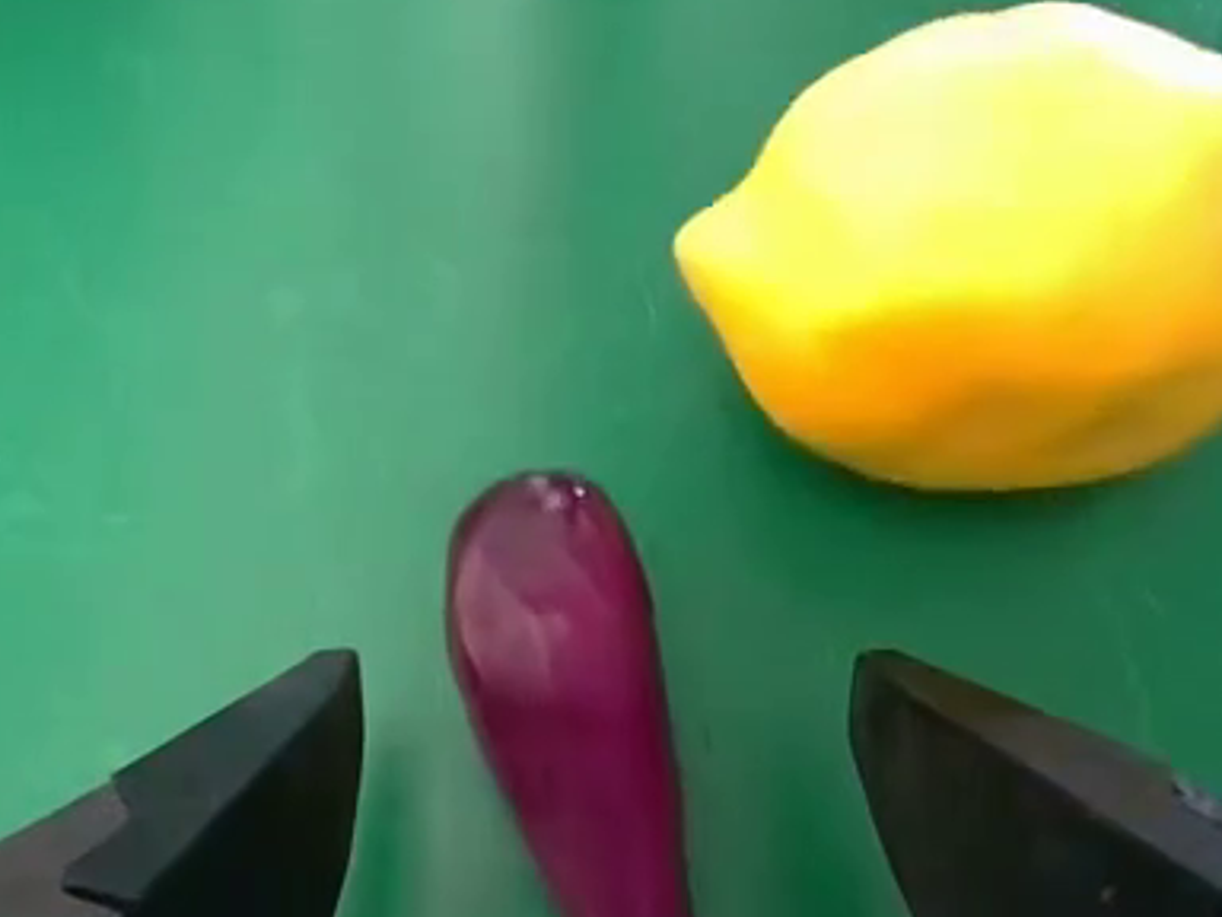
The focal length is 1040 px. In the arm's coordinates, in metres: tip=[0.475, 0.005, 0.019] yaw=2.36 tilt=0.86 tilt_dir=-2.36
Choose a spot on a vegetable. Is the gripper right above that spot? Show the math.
Vegetable: pixel (574, 721)
Where the gripper would land: (613, 715)
Gap right in the picture ≈ -0.004 m
Gap up in the picture ≈ 0.000 m
Picture right, in the arm's axes = (cos(yaw), sin(yaw)) = (cos(2.36), sin(2.36)) = (-0.710, 0.704)
Picture up, in the arm's axes = (-sin(yaw), cos(yaw)) = (-0.704, -0.710)
Move = gap right × picture right + gap up × picture up = -0.004 × (-0.710, 0.704) + 0.000 × (-0.704, -0.710) = (0.003, -0.003) m
New position = tip + move = (0.475, 0.005) + (0.003, -0.003) = (0.478, 0.002) m
Distance to move = √(0.003² + (-0.003)²) = 0.004 m
Lined up (within 0.02 m)? 0.004 < 0.02, so yes
